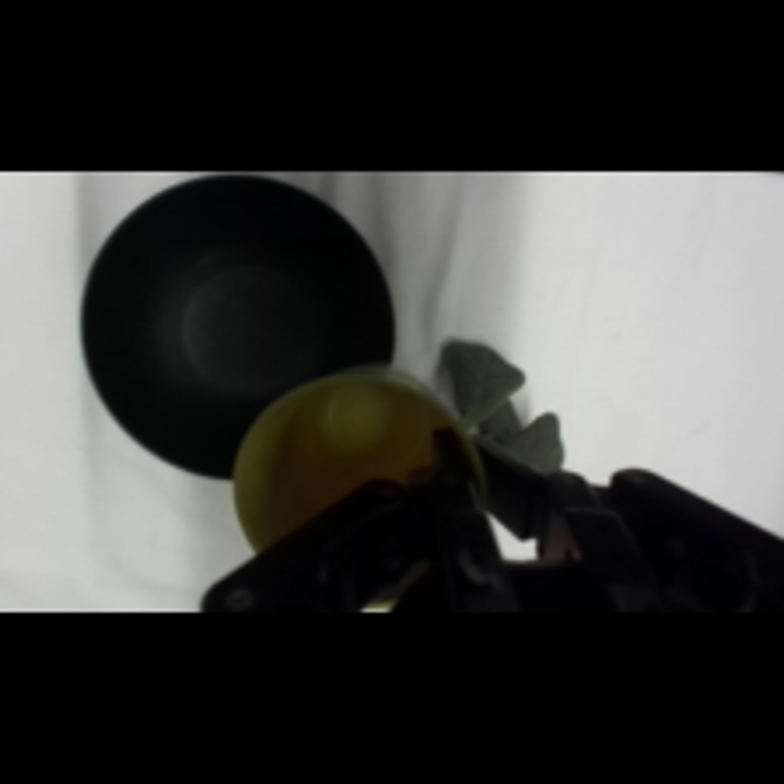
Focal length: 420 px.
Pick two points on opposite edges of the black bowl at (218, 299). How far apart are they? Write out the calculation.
Real size ≈ 17.4 cm
Edges: (107, 399), (347, 224)
Size in pixels = √((347 − 107)² + (399 − 224)²) = 297 px
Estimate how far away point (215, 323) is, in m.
0.294
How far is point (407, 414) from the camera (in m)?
0.193
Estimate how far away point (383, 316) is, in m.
0.272
